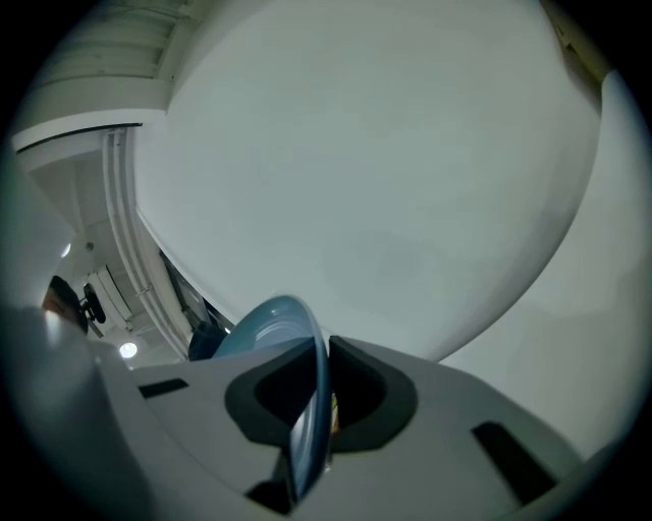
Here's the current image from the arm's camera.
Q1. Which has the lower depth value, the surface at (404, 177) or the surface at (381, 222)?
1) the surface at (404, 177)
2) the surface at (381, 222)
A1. 1

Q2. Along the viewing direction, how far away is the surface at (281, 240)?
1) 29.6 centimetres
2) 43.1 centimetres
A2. 2

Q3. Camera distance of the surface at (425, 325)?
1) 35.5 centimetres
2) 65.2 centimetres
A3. 1

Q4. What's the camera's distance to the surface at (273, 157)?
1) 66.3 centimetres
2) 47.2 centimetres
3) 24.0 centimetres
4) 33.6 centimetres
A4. 4

